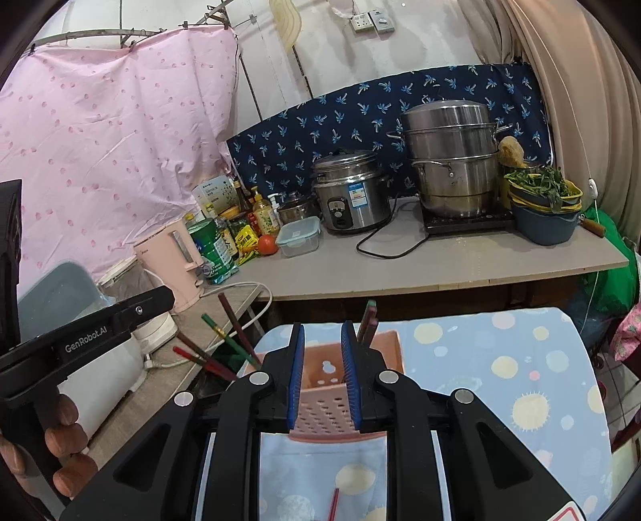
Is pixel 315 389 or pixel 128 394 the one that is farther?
pixel 128 394

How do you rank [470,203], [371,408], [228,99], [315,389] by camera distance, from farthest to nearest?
[228,99]
[470,203]
[315,389]
[371,408]

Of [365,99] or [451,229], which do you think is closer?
[451,229]

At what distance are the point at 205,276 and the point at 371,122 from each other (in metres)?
0.857

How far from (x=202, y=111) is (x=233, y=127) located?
0.871ft

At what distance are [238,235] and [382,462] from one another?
0.922m

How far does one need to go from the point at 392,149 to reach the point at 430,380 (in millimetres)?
874

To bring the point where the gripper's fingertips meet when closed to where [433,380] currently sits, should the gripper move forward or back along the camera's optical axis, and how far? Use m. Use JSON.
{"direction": "forward", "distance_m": 0.201}

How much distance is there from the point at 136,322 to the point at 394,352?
259 millimetres

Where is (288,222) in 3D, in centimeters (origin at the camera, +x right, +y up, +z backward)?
(-14.4, 20.0, -103.8)

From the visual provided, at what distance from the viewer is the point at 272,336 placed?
0.564m

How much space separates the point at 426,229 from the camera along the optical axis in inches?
25.30

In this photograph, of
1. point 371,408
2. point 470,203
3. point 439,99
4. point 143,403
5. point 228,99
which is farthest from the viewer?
point 228,99

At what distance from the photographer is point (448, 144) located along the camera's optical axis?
0.506 meters

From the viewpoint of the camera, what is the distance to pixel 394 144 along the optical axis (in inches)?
34.56

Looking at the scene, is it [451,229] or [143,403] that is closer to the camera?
[143,403]

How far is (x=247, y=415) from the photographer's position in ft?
0.194

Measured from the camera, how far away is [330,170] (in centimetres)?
74.7

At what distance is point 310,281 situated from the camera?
650 millimetres

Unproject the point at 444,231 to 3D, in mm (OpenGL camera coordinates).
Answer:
(342, 106, -628)

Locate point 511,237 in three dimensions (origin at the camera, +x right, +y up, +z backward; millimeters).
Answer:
(524, 89, -536)

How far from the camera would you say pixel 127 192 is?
60.4 cm

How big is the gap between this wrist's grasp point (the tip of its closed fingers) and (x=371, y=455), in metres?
0.256

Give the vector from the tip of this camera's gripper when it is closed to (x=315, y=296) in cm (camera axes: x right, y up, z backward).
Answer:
(-1.6, -2.9, -46.6)

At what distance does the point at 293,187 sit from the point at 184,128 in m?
0.595

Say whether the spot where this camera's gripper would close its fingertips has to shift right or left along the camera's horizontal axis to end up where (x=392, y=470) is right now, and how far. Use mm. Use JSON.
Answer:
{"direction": "right", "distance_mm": 17}

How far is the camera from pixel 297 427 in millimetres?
289
